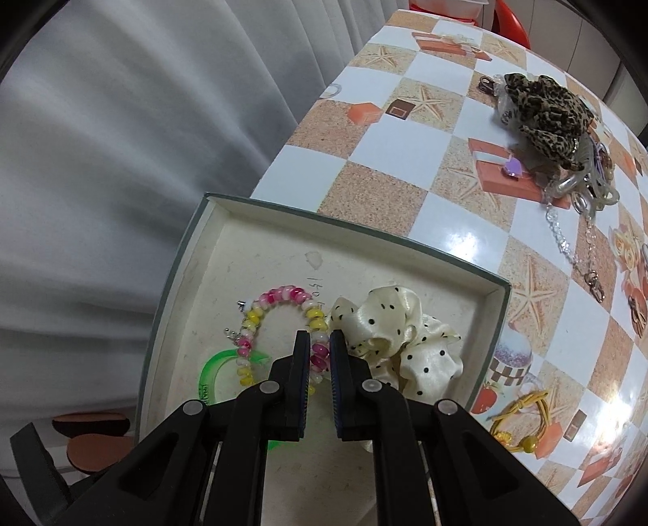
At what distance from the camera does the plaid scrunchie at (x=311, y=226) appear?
I can't find the plaid scrunchie in this picture.
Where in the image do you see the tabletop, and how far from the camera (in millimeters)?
(x=405, y=121), 171 millimeters
